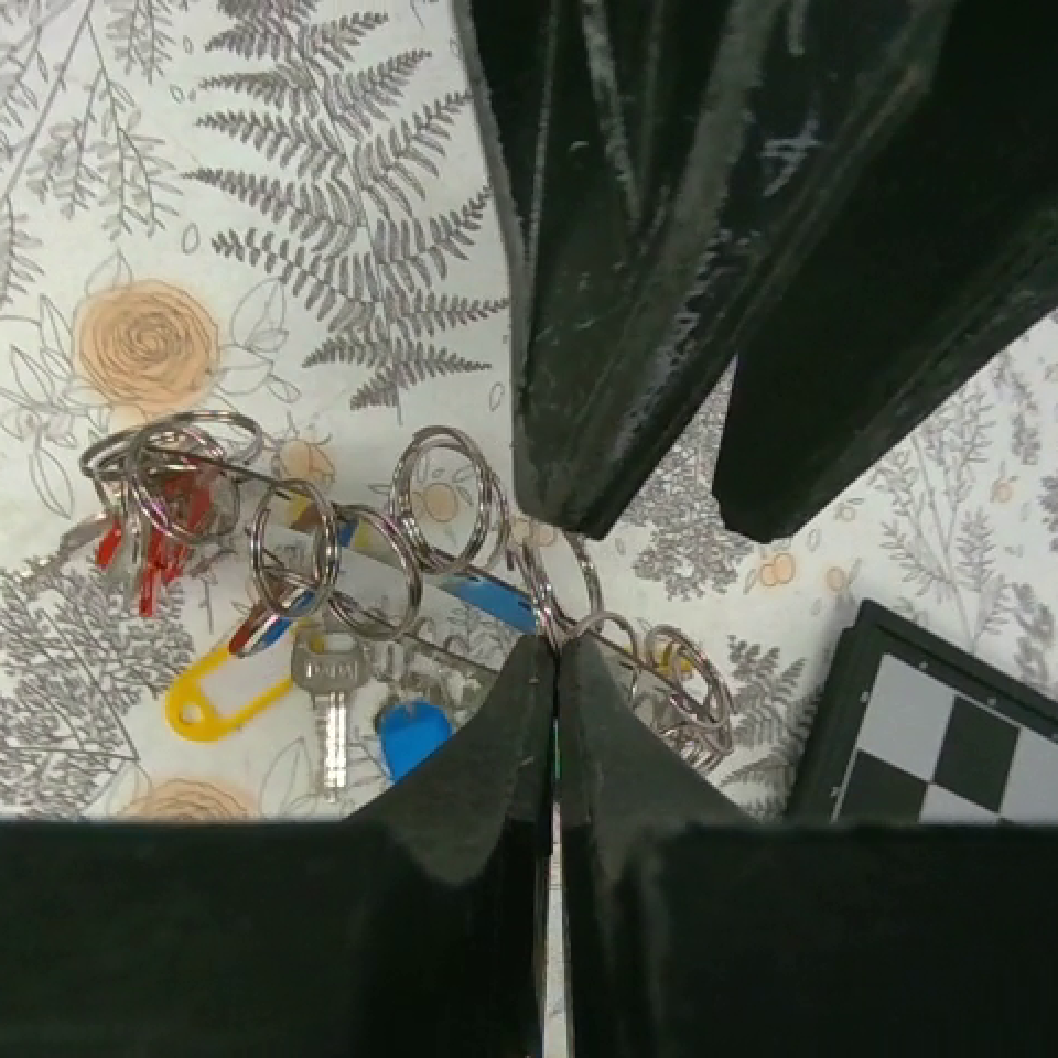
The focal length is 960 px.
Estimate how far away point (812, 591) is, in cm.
36.1
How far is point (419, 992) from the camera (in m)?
0.04
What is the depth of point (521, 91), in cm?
10.1
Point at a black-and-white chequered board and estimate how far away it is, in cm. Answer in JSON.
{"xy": [940, 748], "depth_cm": 35.0}
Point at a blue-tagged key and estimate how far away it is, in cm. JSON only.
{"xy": [413, 728], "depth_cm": 29.5}
